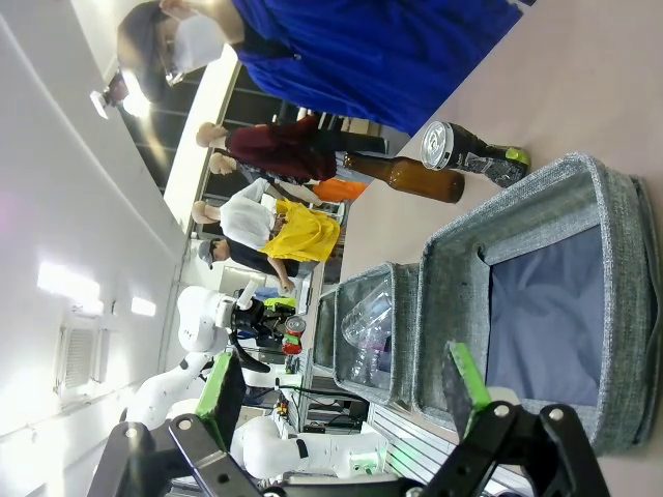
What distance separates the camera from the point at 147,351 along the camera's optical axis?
435.6 cm

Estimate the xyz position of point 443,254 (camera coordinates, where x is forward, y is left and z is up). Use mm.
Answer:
(472, -143, 4)

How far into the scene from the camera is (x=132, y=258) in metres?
3.729

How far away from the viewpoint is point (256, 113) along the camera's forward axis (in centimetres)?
527.2

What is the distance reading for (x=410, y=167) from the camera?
21.43 inches

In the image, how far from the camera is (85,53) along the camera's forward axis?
204.7cm

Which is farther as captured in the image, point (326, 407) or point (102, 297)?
point (102, 297)

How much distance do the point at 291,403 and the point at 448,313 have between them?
7.589 feet

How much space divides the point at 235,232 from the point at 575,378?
8.393 feet

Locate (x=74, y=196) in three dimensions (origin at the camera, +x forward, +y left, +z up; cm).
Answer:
(238.7, 198.9, 47.0)

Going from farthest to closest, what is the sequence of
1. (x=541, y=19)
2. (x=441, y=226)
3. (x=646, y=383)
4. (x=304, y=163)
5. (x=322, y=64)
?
(x=304, y=163)
(x=322, y=64)
(x=441, y=226)
(x=541, y=19)
(x=646, y=383)

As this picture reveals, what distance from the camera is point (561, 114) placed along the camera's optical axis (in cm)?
34.6

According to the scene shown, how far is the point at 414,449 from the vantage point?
817 millimetres

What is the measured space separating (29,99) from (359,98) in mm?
2148

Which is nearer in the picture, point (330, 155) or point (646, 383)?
point (646, 383)

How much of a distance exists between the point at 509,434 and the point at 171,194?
560.6cm

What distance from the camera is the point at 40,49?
1.539m
